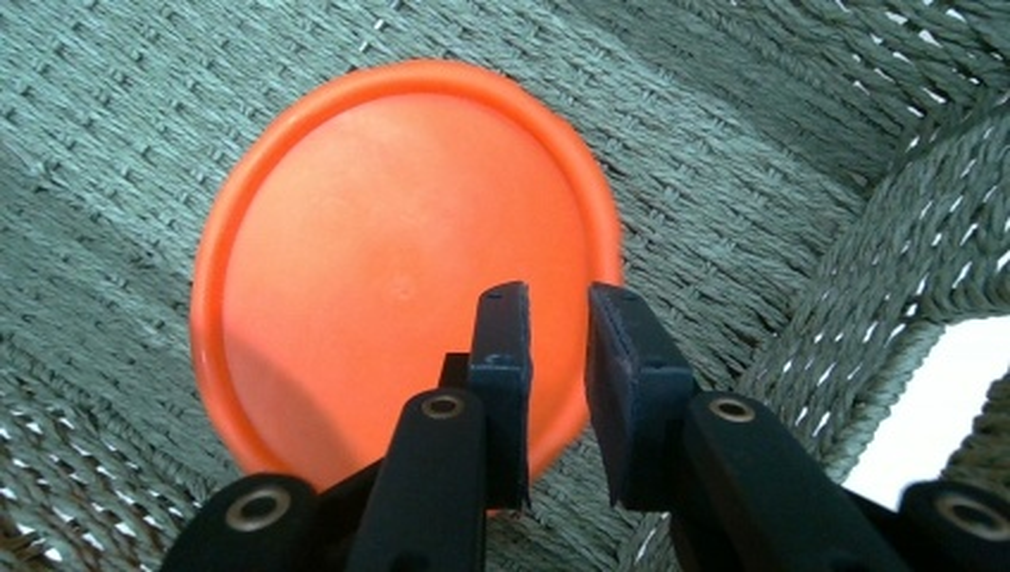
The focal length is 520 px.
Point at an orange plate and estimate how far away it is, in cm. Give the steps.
Pixel: (415, 194)
Edges: (196, 275), (618, 275)
Span in the image = 618 - 196 = 422 px
Physical span ≈ 14.3 cm
Distance = focal length · physical span / span in the image = 520 · 14.3 / 422 = 17.6 cm
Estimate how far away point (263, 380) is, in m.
0.174
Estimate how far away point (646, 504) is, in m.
0.075
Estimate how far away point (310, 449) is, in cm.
16.9
